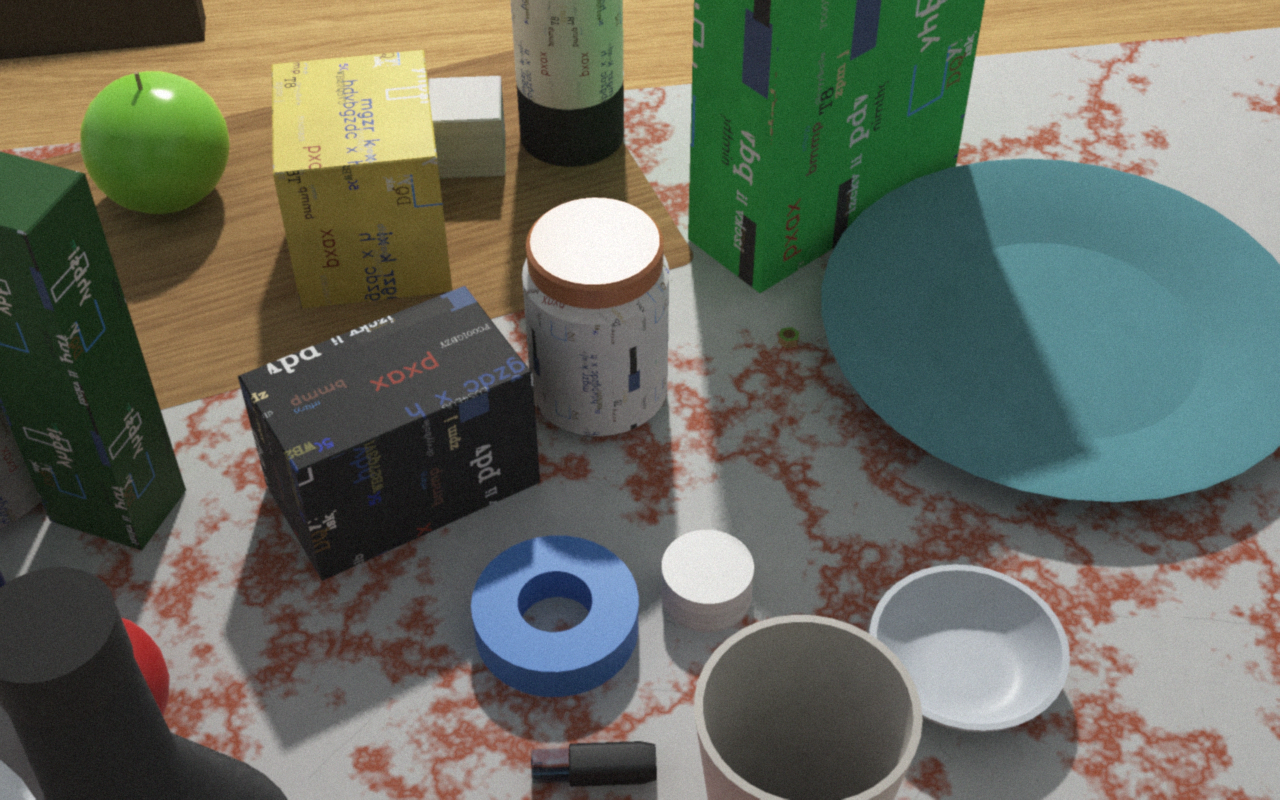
Operator: For the log: distance between the plug at (596, 764) and the bowl at (974, 646)?
Robot: 17.1 cm.
Operator: I'd like the distance from the camera to the plug at (596, 764).
Robot: 65.4 cm.
Operator: how far apart the box at (359, 178) and the cube at (468, 126)
Robot: 11.7 cm.
Operator: The spot at (975, 396) is how far from the spot at (955, 84)?
Robot: 17.7 cm.
Operator: Which sits in front relative to the camera, the cube at (468, 126) or the bowl at (974, 646)?
Robot: The bowl.
Operator: Depth-wise, the spot at (955, 84) or the spot at (374, 459): which comes first?
Robot: The spot at (374, 459).
Operator: Give me the depth of the box at (359, 178).
Robot: 79.2 cm.
